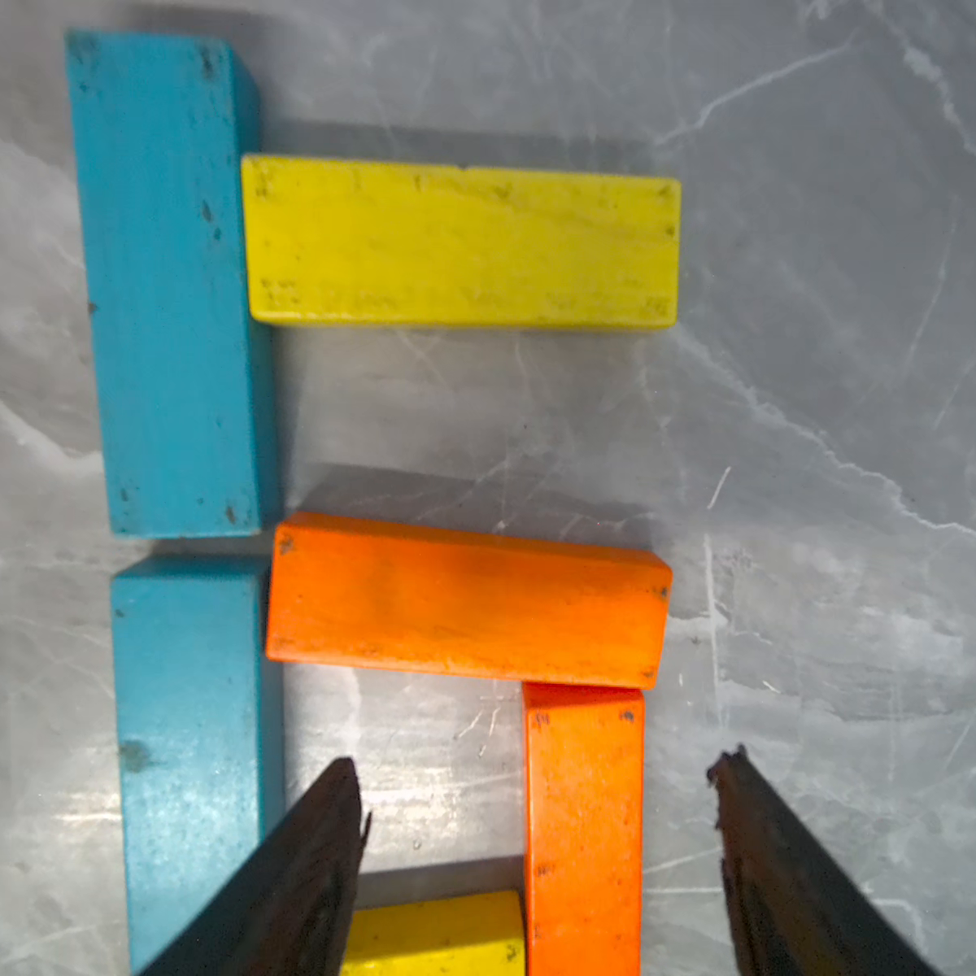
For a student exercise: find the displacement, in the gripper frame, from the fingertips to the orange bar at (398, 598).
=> Left 1.3 inches, up 0.4 inches and forward 1.4 inches.
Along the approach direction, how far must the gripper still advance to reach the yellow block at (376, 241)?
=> 2.3 inches.
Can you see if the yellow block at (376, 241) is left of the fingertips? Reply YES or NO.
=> YES.
